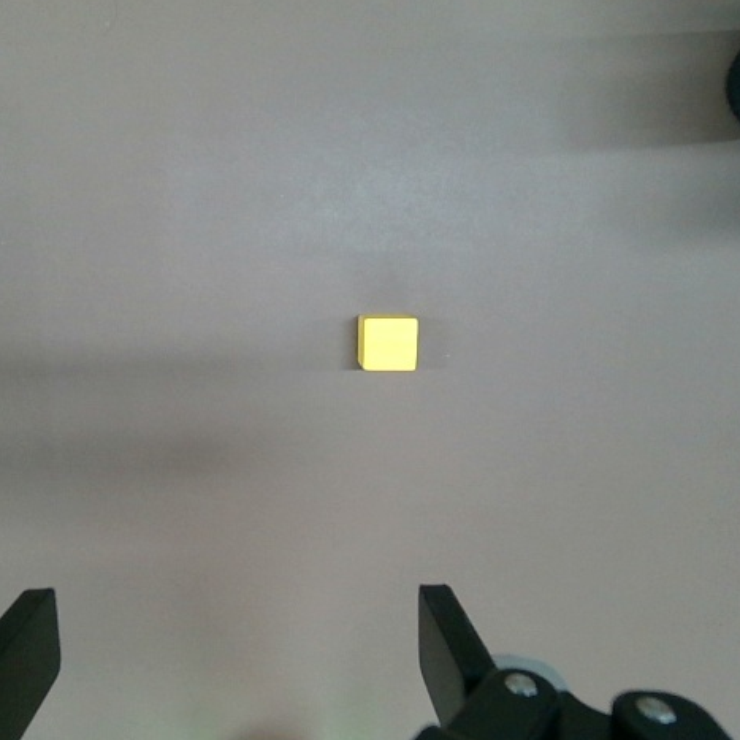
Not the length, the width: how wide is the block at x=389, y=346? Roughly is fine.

6 centimeters

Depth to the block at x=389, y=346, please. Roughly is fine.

58 centimeters

